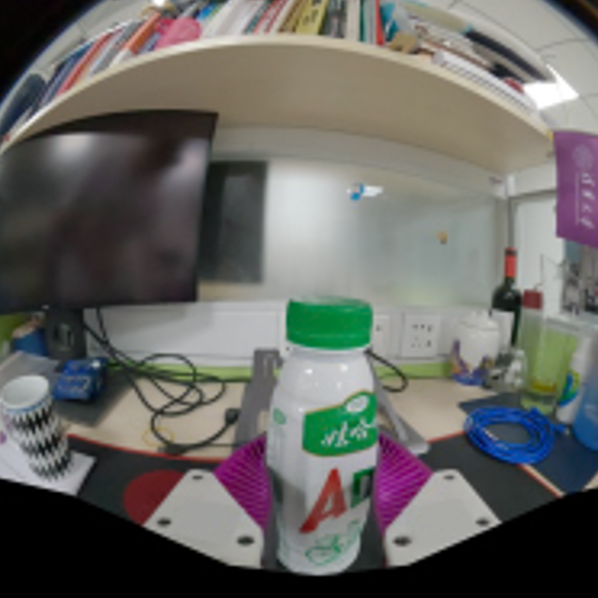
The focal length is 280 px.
Camera-to-office desk seen at <207, 425> range (cm)? Tell me briefly.
34.2 cm, roughly.

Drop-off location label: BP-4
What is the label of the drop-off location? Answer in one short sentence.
The drop-off location is labelled BP-4.

Please tell me the depth of the dark monitor seen at <94, 213> as seen from the camera. [cm] Tell me briefly.
The dark monitor seen at <94, 213> sits about 32.6 cm away.

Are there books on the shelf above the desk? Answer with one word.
Yes

Could you estimate how far the shelf seen at <281, 85> is from the camera (cm)? Tell me briefly.
30.7 cm from the camera.

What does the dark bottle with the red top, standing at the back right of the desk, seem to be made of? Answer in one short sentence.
It seems to be made of glass.

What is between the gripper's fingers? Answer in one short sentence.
A white bottle with a green cap is between the gripper's fingers.

